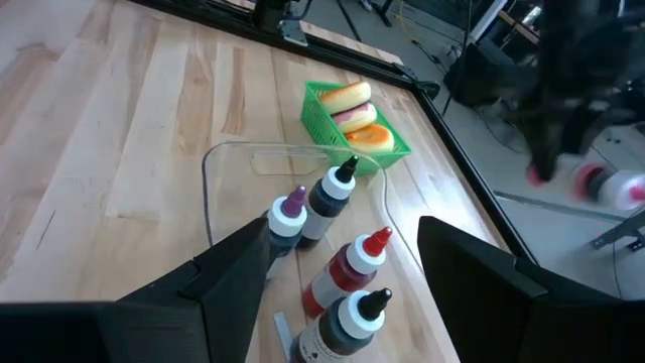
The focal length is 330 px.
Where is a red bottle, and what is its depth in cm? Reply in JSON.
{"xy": [348, 272], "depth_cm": 24.9}
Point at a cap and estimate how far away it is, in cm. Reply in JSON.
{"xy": [375, 243], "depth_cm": 24.0}
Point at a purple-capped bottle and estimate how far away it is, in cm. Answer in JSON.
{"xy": [287, 212], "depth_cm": 23.4}
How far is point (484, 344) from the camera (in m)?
0.072
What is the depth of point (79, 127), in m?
0.332
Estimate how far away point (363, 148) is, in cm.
43.5
